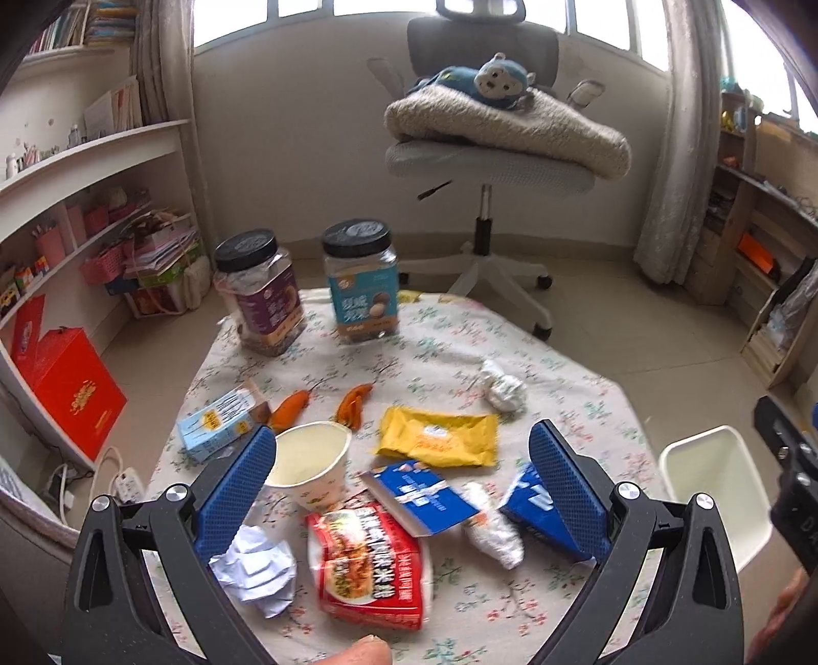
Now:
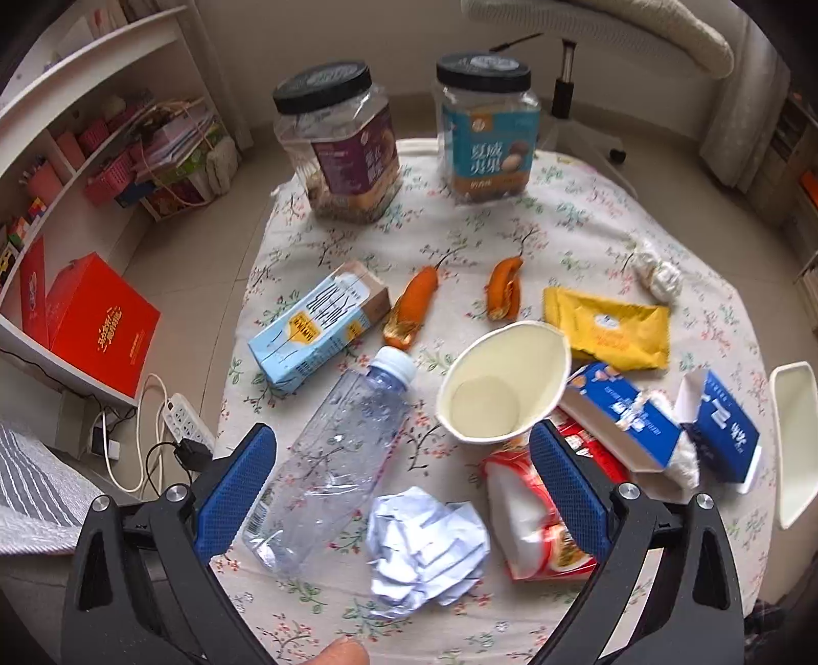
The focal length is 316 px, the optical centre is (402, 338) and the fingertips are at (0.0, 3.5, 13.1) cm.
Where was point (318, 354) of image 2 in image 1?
[217, 437]
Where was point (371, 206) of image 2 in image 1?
[276, 343]
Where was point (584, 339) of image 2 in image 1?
[404, 443]
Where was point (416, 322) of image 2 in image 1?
[283, 426]
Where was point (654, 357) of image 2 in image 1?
[479, 457]
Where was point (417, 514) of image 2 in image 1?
[252, 542]
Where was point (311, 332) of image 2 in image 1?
[216, 423]
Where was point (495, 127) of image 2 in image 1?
[357, 284]
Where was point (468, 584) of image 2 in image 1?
[284, 604]
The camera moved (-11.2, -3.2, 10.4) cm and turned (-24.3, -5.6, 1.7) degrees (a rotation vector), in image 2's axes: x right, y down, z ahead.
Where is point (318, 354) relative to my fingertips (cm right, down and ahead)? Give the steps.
In image 1: (217, 437)
Lens distortion: too large to triangulate
Depth by eye ≈ 23.7 cm
Right of the camera ≈ -6.5 cm
Down from the camera ≈ 1.2 cm
Offset = (right, down, depth) - fingertips = (-6.5, 1.2, 23.7) - (0.0, 3.5, 13.1) = (-6.5, -2.3, 10.6) cm
Between the fingers? no
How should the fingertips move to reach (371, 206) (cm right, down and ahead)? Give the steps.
In image 1: (276, 343)
Lens distortion: too large to triangulate
Depth by eye ≈ 31.4 cm
Right of the camera ≈ -3.3 cm
Down from the camera ≈ -14.0 cm
Offset = (right, down, depth) - fingertips = (-3.3, -14.0, 31.4) - (0.0, 3.5, 13.1) = (-3.3, -17.5, 18.3) cm
Between the fingers? no
